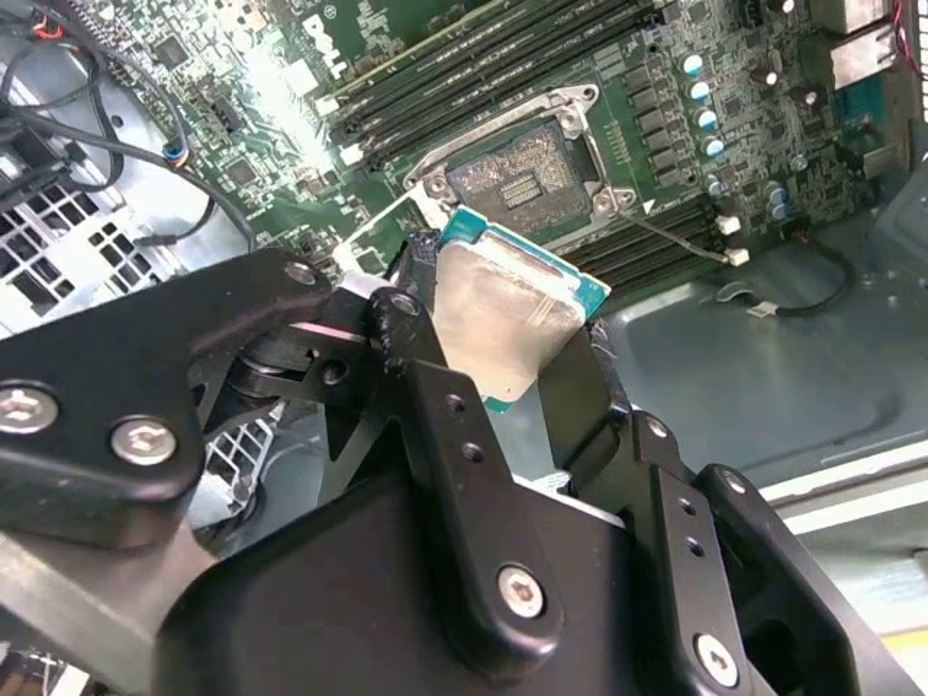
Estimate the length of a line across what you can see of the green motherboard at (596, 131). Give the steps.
Real span ≈ 31.5 cm
Edge pixels: (190, 131), (844, 131)
Apparent span = 844 - 190 = 654 px
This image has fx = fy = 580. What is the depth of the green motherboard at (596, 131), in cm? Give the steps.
Depth = focal length · real span / apparent span = 580 · 31.5 / 654 = 27.9 cm
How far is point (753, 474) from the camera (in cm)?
21.4
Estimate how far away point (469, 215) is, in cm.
13.6
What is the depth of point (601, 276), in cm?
31.8
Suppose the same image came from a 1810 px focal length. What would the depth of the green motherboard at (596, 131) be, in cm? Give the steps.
Depth = focal length · real span / apparent span = 1810 · 31.5 / 654 = 87.2 cm
